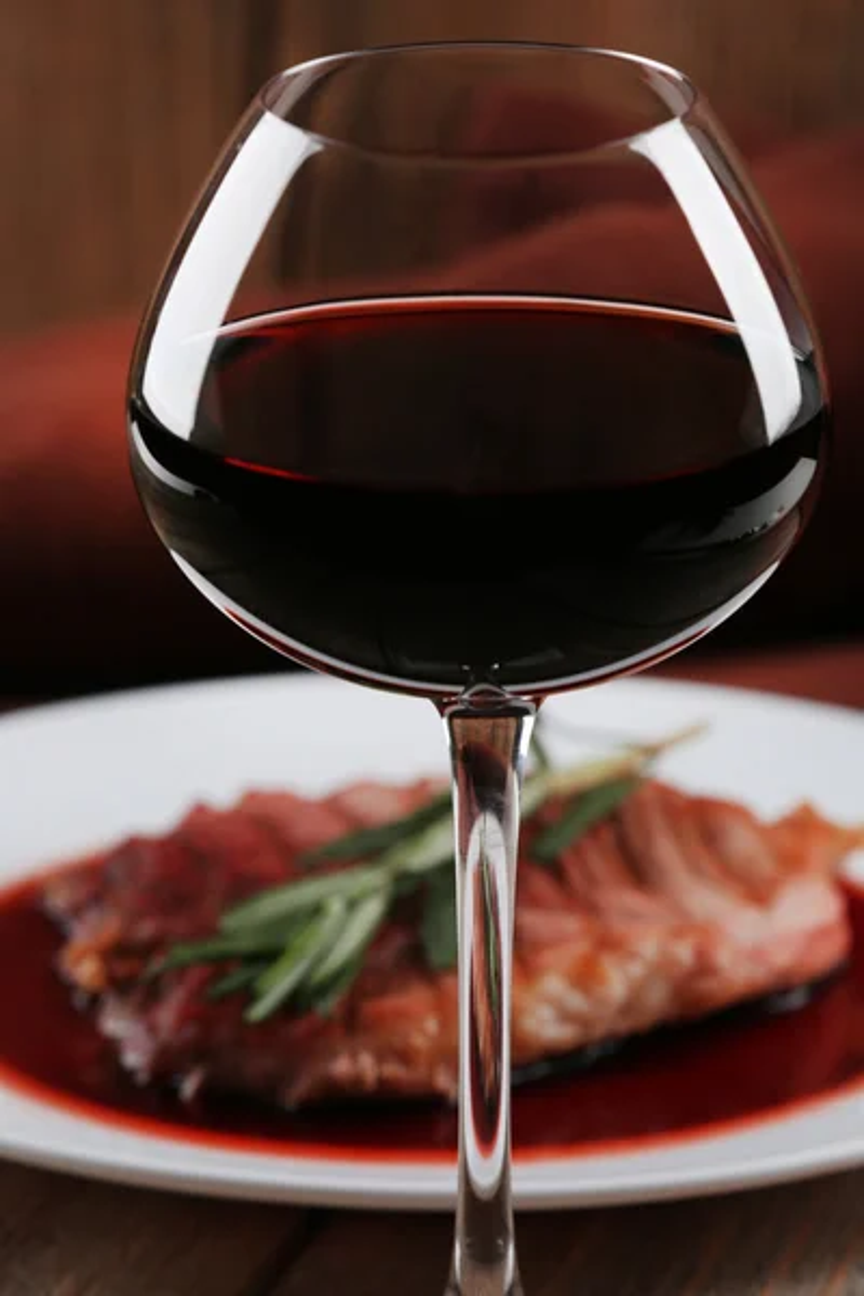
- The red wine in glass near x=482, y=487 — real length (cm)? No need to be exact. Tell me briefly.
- around 11 cm
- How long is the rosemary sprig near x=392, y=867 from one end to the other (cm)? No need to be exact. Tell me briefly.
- About 12 cm.
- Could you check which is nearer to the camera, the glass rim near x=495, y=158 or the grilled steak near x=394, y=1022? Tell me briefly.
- The glass rim, by the look of it.
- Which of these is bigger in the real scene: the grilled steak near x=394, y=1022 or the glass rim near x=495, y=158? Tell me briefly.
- In real life, the grilled steak.
